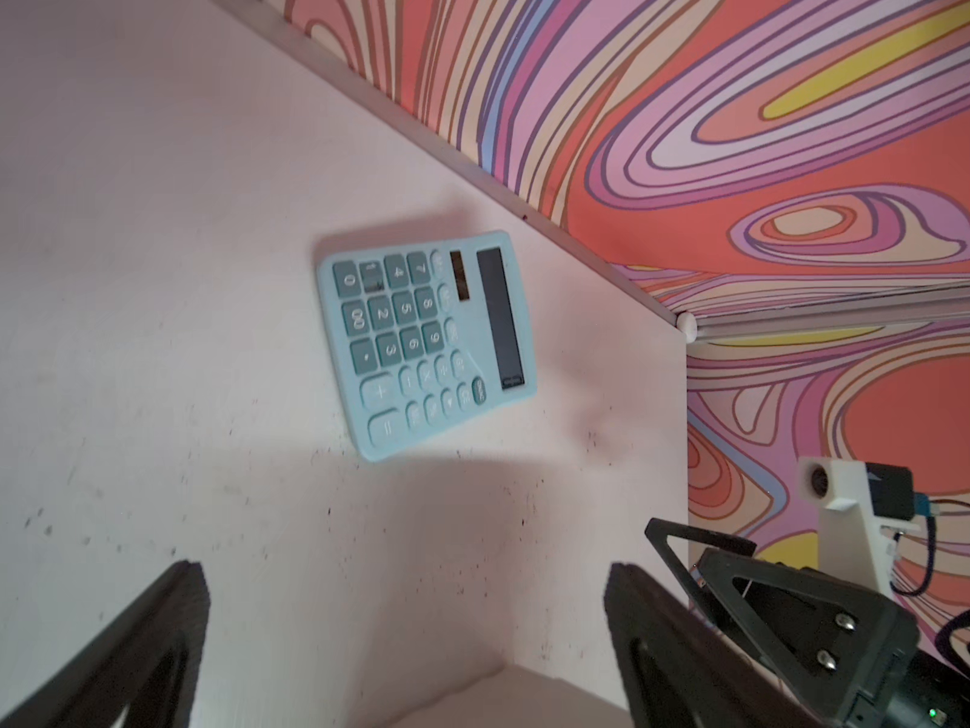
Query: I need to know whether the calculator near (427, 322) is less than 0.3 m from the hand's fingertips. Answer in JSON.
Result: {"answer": true}
